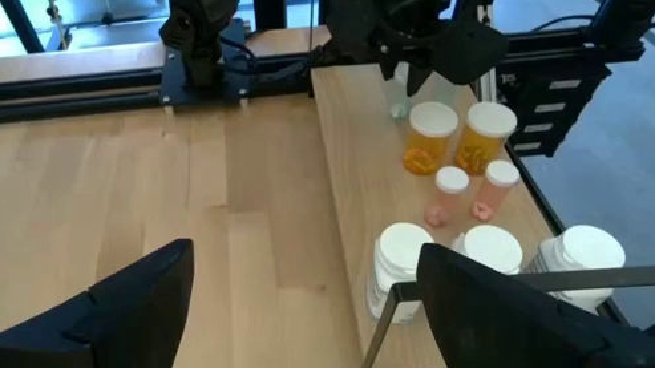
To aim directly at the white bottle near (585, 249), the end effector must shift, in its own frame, down.
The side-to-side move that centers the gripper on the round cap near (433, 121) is 6 inches right.
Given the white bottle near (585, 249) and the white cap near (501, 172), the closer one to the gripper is the white bottle.
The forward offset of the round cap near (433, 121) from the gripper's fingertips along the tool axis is 12 inches.
